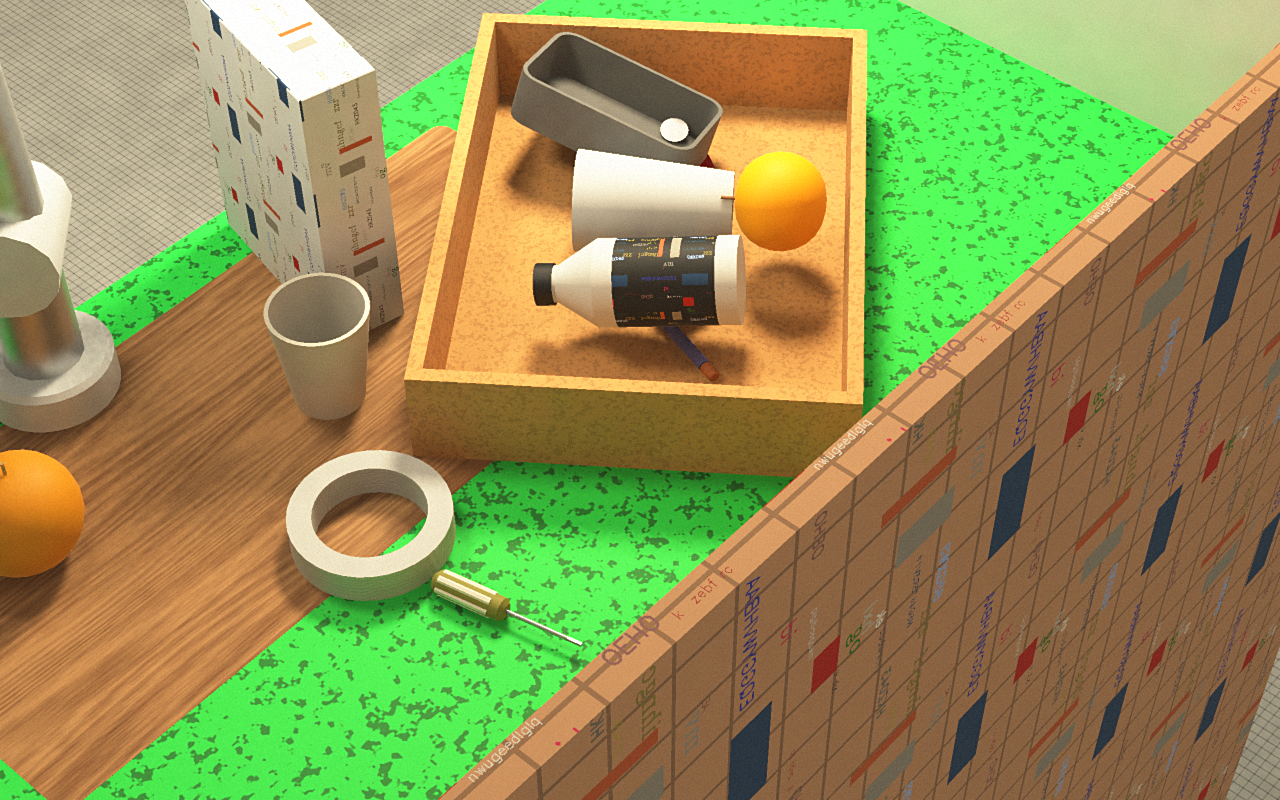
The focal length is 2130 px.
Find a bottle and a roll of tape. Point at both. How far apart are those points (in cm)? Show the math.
Bottle: pixel (650, 281), depth ≈ 145.2 cm
Roll of tape: pixel (376, 570), depth ≈ 135.1 cm
Gap across the image ≈ 25.7 cm
Depth gap = 145.2 - 135.1 = 10.1 cm
Distance = sqrt(gap across the image^2 + depth gap^2) = sqrt(25.7^2 + 10.1^2) = 27.6 cm
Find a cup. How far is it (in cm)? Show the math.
Position in the image: (647, 199)
Edge pixels: (572, 200), (732, 207)
Apparent size = sqrt((732 - 572)^2 + (207 - 200)^2) = 160 px
Actual size ≈ 11.6 cm
Distance from the camera = focal length * actual size / apparent size = 2130 * 11.6 / 160 = 154.4 cm
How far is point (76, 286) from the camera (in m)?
2.798
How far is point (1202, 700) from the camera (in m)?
1.812
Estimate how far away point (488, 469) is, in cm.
144.2
